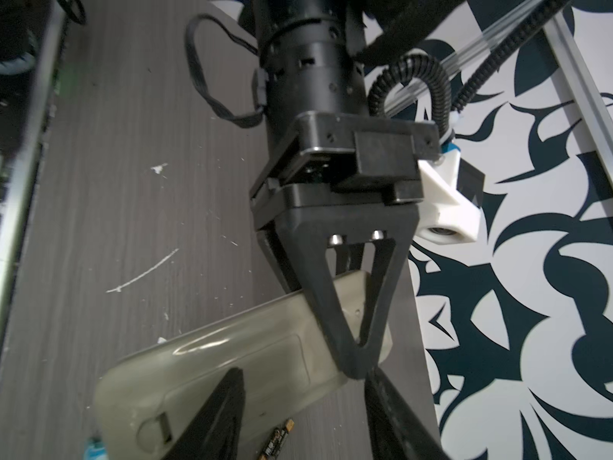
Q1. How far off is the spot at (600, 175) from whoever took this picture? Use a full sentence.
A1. The spot at (600, 175) has a depth from the camera of 480 mm.

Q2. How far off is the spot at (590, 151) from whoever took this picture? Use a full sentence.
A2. The spot at (590, 151) has a depth from the camera of 492 mm.

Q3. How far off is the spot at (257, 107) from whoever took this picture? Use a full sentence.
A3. The spot at (257, 107) has a depth from the camera of 133 mm.

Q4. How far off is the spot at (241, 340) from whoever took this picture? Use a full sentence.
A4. The spot at (241, 340) has a depth from the camera of 107 mm.

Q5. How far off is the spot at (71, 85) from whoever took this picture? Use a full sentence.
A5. The spot at (71, 85) has a depth from the camera of 283 mm.

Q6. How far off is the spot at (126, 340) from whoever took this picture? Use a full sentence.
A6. The spot at (126, 340) has a depth from the camera of 256 mm.

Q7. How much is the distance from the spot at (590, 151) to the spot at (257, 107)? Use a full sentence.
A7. The spot at (590, 151) and the spot at (257, 107) are 675 mm apart.

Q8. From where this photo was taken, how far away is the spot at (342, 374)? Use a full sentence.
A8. The depth at the spot at (342, 374) is 124 mm.

